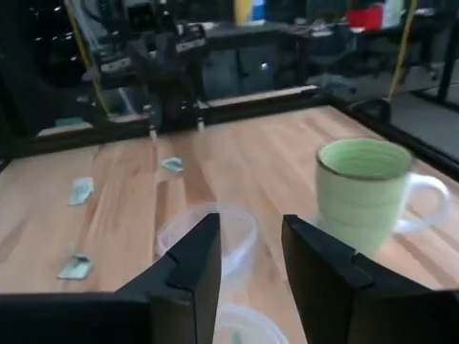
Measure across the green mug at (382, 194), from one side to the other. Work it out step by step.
Real size ≈ 10.2 cm
Edges: (382, 140), (382, 243)
Apparent size = 243 − 140 = 103 px
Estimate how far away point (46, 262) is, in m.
0.364
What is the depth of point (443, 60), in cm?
337.8
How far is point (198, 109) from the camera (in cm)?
70.7
